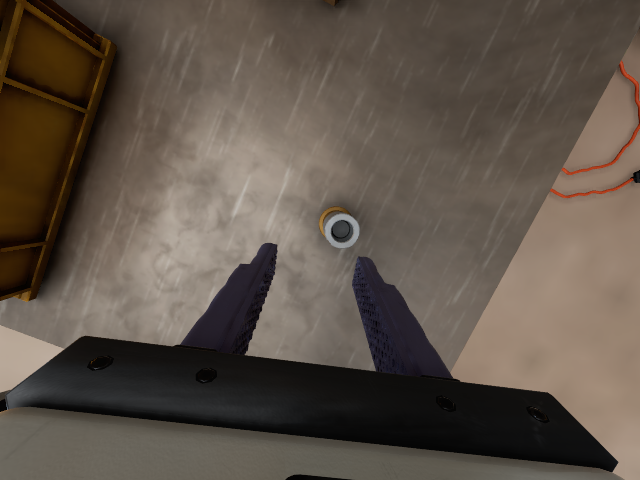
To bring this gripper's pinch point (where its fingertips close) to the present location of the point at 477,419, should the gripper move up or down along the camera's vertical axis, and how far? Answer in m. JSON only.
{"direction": "down", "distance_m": 0.024}

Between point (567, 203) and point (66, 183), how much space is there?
1.39 m

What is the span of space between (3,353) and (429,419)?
160.0 centimetres

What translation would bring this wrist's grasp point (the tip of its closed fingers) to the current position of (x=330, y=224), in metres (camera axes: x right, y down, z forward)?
(0.013, -0.032, 0.041)

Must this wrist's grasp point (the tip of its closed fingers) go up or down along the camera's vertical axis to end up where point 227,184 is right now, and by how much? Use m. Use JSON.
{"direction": "up", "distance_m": 0.081}

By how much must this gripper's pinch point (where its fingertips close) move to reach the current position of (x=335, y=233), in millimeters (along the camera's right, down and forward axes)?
(18, -25, 61)

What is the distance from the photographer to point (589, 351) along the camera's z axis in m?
1.11

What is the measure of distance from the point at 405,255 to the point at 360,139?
145 millimetres

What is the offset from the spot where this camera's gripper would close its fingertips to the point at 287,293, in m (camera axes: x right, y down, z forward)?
(-0.036, 0.046, 0.129)

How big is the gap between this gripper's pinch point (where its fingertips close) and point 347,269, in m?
0.13

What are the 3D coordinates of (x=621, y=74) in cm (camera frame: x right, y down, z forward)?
(104.2, -57.2, 96.3)

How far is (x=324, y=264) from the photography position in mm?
332

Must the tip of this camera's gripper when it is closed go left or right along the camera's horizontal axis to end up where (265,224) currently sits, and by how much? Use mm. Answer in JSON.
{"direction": "left", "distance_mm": 60}

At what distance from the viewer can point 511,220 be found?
1.087ft

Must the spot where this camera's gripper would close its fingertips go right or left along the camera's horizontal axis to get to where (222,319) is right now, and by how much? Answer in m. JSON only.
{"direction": "left", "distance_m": 0.033}

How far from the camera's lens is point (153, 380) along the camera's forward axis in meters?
0.06

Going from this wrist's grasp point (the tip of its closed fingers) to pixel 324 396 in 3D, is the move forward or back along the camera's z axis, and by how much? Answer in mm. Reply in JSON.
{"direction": "back", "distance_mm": 142}

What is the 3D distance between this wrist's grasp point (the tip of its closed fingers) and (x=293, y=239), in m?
0.12

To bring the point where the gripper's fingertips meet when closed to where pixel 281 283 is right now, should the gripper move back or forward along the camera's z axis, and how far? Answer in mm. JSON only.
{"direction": "forward", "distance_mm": 127}

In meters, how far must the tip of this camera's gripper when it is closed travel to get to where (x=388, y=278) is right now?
0.16
